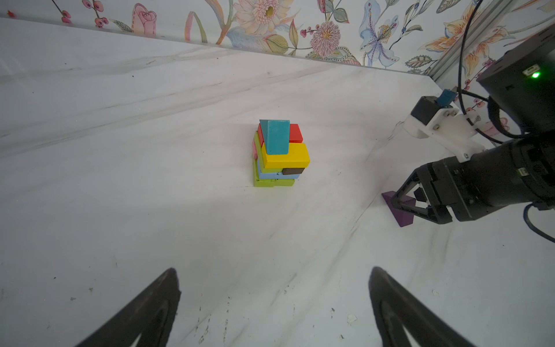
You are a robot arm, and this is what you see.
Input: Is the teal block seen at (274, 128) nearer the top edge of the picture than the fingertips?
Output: Yes.
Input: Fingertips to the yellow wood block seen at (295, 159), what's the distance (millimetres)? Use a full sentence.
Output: The gap between the jaw tips and the yellow wood block seen at (295, 159) is about 176 millimetres.
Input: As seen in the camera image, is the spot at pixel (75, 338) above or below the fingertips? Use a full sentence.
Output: In the camera image, the spot at pixel (75, 338) is below the fingertips.
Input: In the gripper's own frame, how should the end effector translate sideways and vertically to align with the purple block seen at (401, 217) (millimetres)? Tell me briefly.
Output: The gripper should go 207 millimetres right and 117 millimetres down.
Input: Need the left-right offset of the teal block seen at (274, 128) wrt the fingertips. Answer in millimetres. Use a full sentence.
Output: The lateral move that lines the hand up with the teal block seen at (274, 128) is 3 millimetres right.
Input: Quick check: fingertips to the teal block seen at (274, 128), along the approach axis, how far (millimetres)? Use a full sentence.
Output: The teal block seen at (274, 128) lies ahead of the gripper tips, along the gripper axis, by 177 millimetres.
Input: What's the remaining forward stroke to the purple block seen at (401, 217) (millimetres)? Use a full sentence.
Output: For the fingertips to be even with the purple block seen at (401, 217), the arm must advance 182 millimetres.
